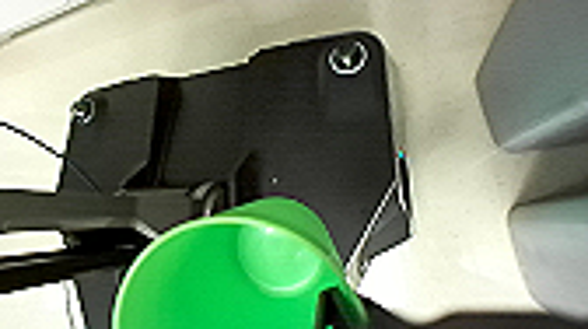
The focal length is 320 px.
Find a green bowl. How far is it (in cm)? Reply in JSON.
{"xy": [236, 271], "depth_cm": 18.2}
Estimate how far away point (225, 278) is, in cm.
17.5
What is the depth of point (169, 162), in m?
0.58
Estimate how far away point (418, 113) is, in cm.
66.7
